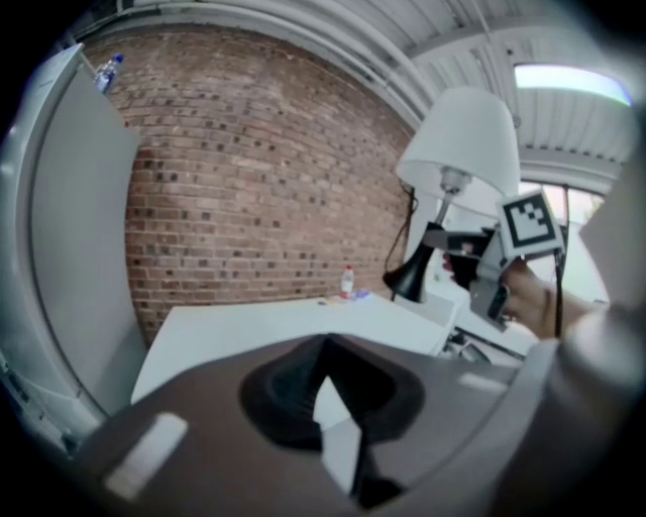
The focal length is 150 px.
[request] Estimate depth: the spot at x=386, y=241. In cm, please.
[reply] about 133.6 centimetres
[request] Where along the depth axis is the bottle seen at x=347, y=282, counting from the camera, in cm?
[reply] about 81.3 centimetres
[request] What's the z-distance of the spot at x=241, y=145 from the camera, in cm?
[reply] about 60.8 centimetres
